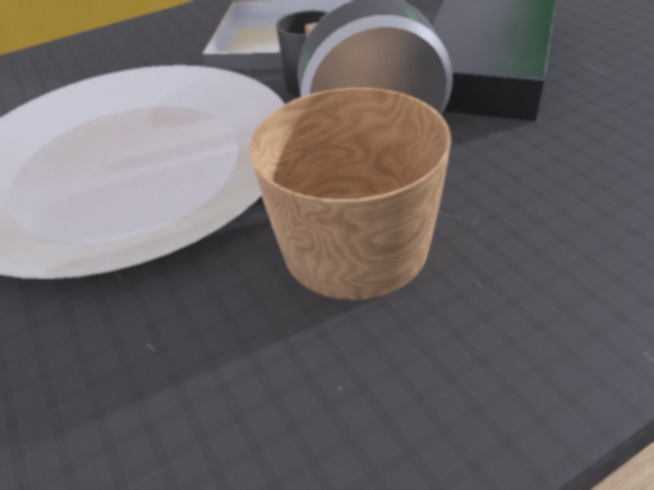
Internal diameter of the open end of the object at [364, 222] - 8.4 cm
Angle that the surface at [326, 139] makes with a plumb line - 5 deg
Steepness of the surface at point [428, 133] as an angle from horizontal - 86 deg
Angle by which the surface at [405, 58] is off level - 90 deg
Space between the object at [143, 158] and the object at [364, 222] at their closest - 1.6 cm
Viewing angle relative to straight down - 46 deg
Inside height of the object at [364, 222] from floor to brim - 6.0 cm
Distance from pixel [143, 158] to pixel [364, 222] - 19.2 cm
